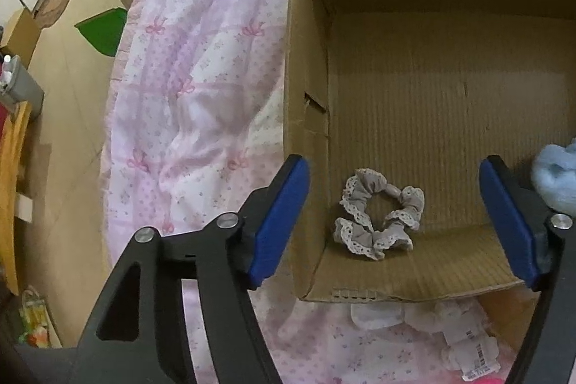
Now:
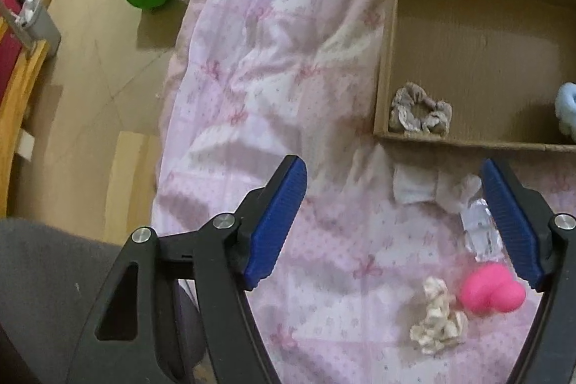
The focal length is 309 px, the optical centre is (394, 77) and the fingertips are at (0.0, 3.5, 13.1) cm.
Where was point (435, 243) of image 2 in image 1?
[413, 360]
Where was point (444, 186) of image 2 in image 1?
[413, 310]
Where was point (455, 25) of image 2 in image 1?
[418, 73]
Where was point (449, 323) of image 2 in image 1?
out of view
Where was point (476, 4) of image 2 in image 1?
[447, 36]
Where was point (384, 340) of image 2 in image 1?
out of view
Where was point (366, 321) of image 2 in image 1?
out of view
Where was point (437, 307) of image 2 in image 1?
out of view
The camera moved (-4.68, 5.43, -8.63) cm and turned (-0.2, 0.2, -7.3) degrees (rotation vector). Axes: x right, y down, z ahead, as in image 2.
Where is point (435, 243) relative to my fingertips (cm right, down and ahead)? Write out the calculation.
Same point in image 1: (413, 360)
Lens distortion: too large to triangulate
Depth ≈ 23.1 cm
Right of the camera ≈ 3.5 cm
Down from the camera ≈ 14.0 cm
Offset = (right, down, depth) - fingertips = (3.5, 14.0, 23.1) - (0.0, 3.5, 13.1) = (3.5, 10.5, 10.0) cm
If I closed now, would that point be between the fingertips? no
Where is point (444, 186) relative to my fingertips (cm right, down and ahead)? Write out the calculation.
Same point in image 1: (413, 310)
Lens distortion: too large to triangulate
Depth ≈ 23.6 cm
Right of the camera ≈ 4.1 cm
Down from the camera ≈ 8.8 cm
Offset = (right, down, depth) - fingertips = (4.1, 8.8, 23.6) - (0.0, 3.5, 13.1) = (4.1, 5.3, 10.5) cm
If I closed now, would that point be between the fingertips? no
